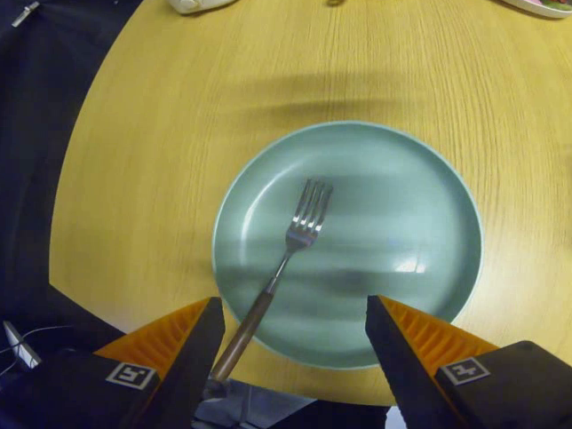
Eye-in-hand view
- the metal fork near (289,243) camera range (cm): 23
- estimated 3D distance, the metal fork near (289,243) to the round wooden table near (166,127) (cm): 22
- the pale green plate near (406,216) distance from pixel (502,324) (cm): 14
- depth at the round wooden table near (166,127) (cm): 31
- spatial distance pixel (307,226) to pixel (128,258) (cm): 22
